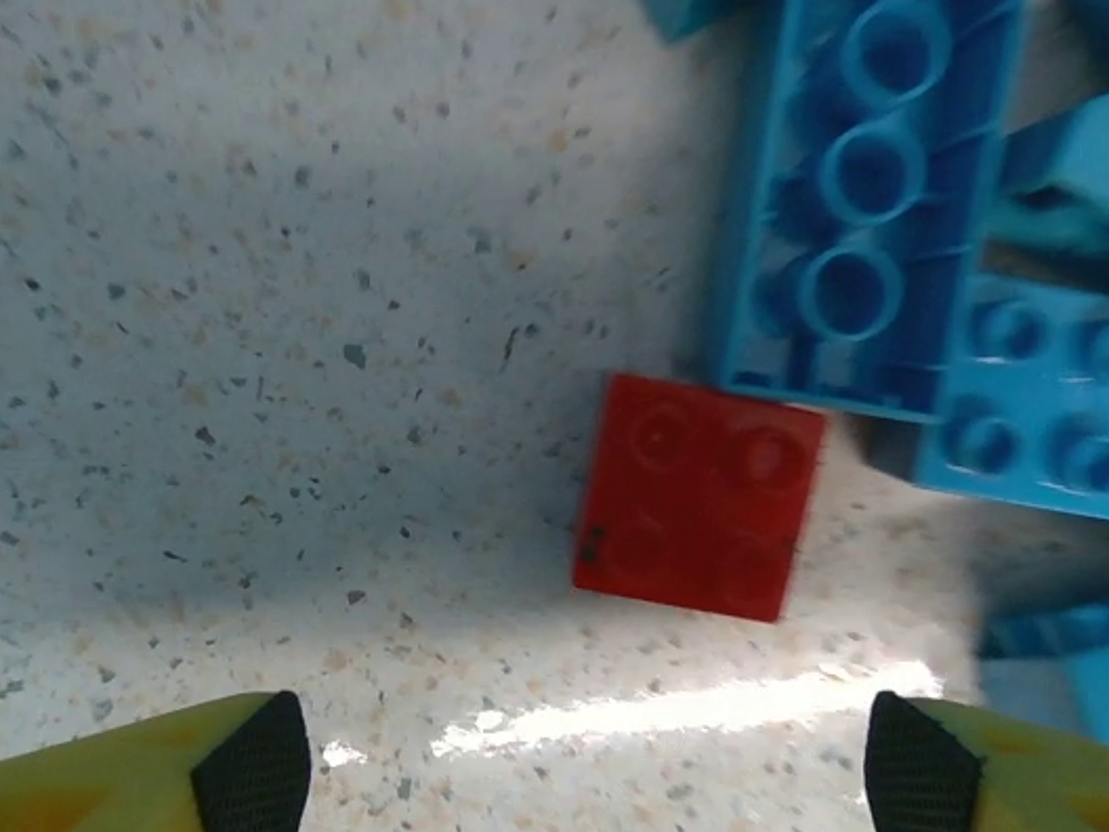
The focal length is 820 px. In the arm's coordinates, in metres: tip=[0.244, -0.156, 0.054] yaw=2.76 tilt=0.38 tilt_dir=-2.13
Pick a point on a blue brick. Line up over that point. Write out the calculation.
Blue brick: at (866, 160)
Where the gripper would land: (569, 616)
Offset right in the picture ≈ 0.040 m
Offset up in the picture ≈ 0.070 m
Picture right, in the arm's axes = (cos(yaw), sin(yaw)) = (cos(2.76), sin(2.76)) = (-0.928, 0.372)
Picture up, in the arm's axes = (-sin(yaw), cos(yaw)) = (-0.372, -0.928)
Move = offset right · picture right + offset up · picture up = 0.040 · (-0.928, 0.372) + 0.070 · (-0.372, -0.928) = (-0.063, -0.050) m
Target = tip + move = (0.244, -0.156) + (-0.063, -0.050) = (0.181, -0.206) m
Distance to move = √((-0.063)² + (-0.050)²) = 0.080 m
Lined up before moving (within 0.02 m)? 0.080 ≥ 0.02, so no
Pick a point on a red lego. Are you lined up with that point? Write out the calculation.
Red lego: at (704, 471)
Where the gripper would land: (569, 616)
Offset right in the picture ≈ 0.017 m
Offset up in the picture ≈ 0.026 m
Picture right, in the arm's axes = (cos(yaw), sin(yaw)) = (cos(2.76), sin(2.76)) = (-0.928, 0.372)
Picture up, in the arm's axes = (-sin(yaw), cos(yaw)) = (-0.372, -0.928)
Move = offset right · picture right + offset up · picture up = 0.017 · (-0.928, 0.372) + 0.026 · (-0.372, -0.928) = (-0.025, -0.018) m
Target = tip + move = (0.244, -0.156) + (-0.025, -0.018) = (0.219, -0.174) m
Distance to move = √((-0.025)² + (-0.018)²) = 0.031 m
Lined up (within 0.02 m)? 0.031 ≥ 0.02, so no
